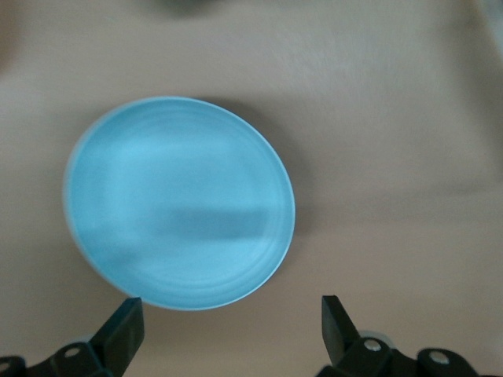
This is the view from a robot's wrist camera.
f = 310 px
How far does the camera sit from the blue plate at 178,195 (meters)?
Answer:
0.280
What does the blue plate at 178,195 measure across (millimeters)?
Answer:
208
